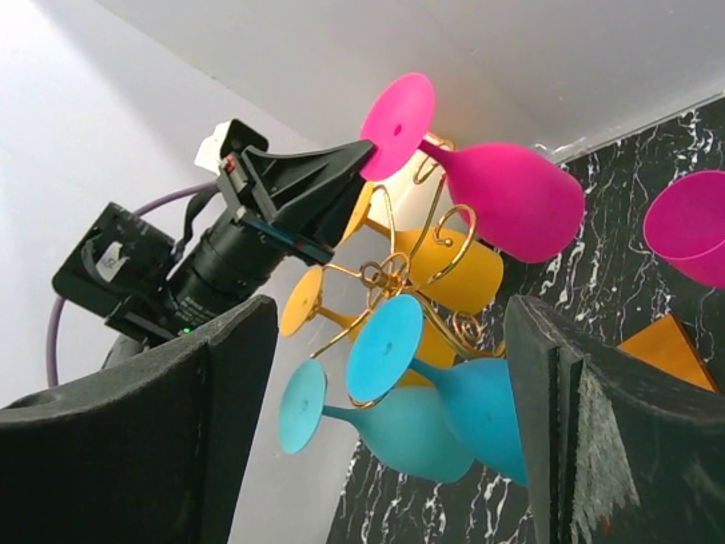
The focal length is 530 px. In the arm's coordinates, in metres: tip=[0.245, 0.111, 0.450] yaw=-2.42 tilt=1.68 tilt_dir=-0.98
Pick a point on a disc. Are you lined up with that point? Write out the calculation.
Disc: pixel (398, 120)
Going straight down, the gripper lands: right of the picture
Error right in the picture ≈ -0.040 m
Error up in the picture ≈ 0.207 m
Picture right, in the arm's axes = (cos(yaw), sin(yaw)) = (cos(-2.42), sin(-2.42)) = (-0.751, -0.661)
Picture up, in the arm's axes = (-sin(yaw), cos(yaw)) = (0.661, -0.751)
Move = error right × picture right + error up × picture up = -0.040 × (-0.751, -0.661) + 0.207 × (0.661, -0.751) = (0.167, -0.129) m
New position = tip + move = (0.245, 0.111) + (0.167, -0.129) = (0.412, -0.018) m
Distance to move = √(0.167² + (-0.129)²) = 0.211 m
Lined up (within 0.02 m)? 0.211 ≥ 0.02, so no
